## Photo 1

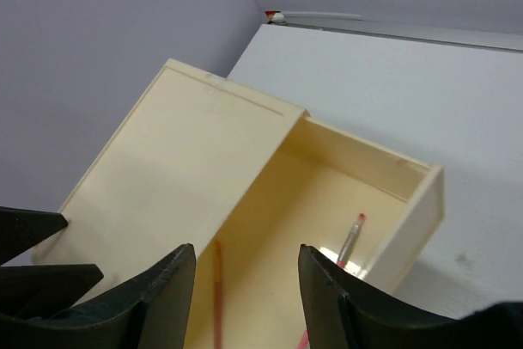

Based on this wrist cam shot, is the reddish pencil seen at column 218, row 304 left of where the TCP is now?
Yep
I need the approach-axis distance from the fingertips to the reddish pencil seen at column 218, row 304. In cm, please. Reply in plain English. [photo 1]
The forward offset of the reddish pencil seen at column 218, row 304 from the gripper's fingertips along the gripper's pointing direction is 3.7 centimetres.
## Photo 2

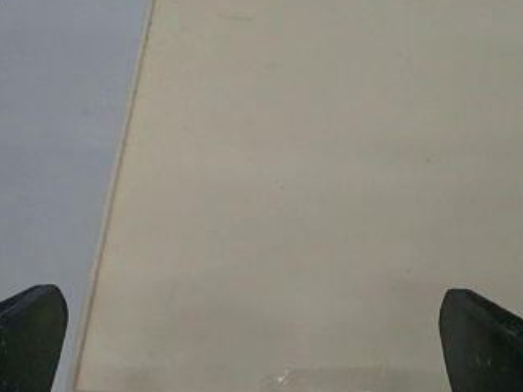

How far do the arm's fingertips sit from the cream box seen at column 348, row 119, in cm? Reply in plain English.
The cream box seen at column 348, row 119 is located 9.8 centimetres from the end effector's fingertips.
